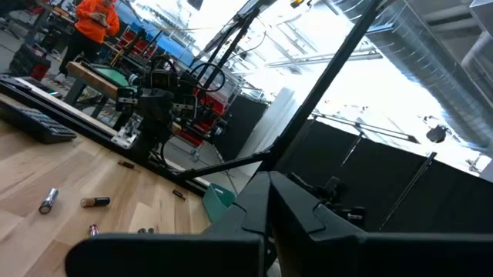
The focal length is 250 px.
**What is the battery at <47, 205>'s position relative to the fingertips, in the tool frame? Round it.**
0.30 meters to the left, then 0.15 meters down, then 0.20 meters forward

